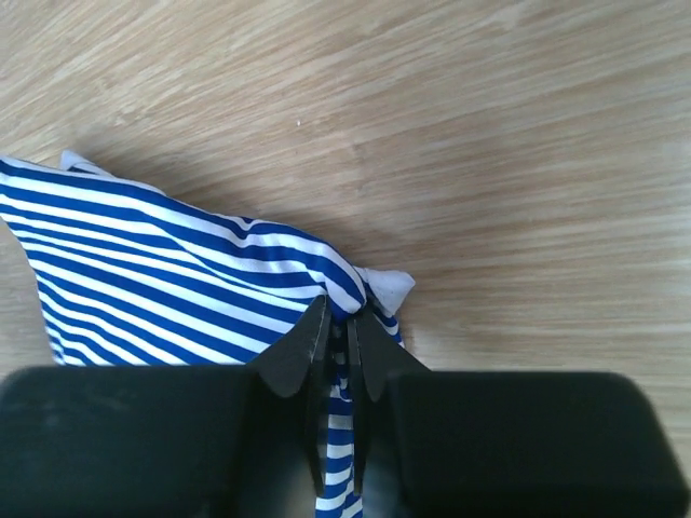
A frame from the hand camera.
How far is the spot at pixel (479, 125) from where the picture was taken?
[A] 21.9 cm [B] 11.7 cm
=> B
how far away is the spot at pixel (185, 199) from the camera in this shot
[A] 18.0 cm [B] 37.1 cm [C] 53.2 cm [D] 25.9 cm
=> A
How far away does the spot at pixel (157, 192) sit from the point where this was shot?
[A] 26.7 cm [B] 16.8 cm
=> B
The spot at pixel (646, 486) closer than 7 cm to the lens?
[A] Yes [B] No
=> A
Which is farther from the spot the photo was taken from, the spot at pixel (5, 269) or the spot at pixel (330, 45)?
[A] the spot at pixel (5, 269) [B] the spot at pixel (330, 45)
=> A
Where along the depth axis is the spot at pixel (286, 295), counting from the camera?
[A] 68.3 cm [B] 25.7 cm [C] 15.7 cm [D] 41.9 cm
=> C
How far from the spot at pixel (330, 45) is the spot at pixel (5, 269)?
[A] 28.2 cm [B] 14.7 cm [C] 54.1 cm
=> A
